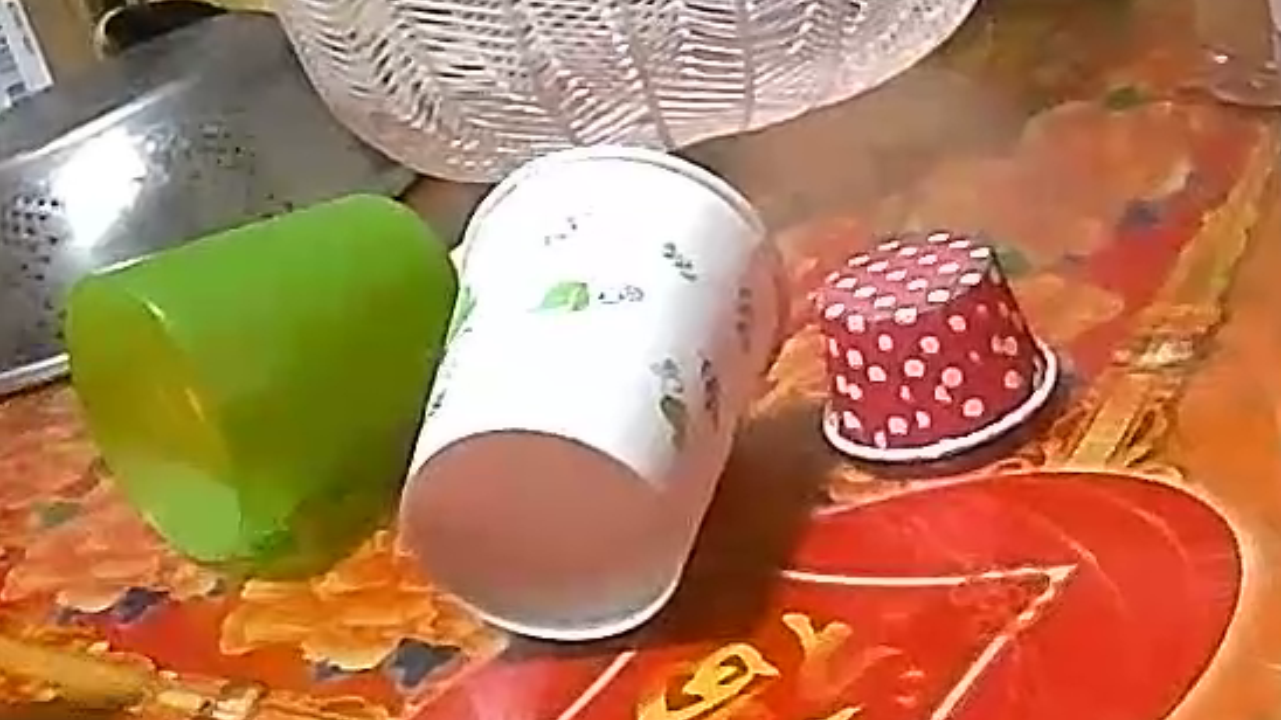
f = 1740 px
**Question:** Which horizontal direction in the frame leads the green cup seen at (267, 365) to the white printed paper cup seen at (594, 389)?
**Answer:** Right.

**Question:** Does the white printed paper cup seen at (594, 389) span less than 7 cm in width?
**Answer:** Yes.

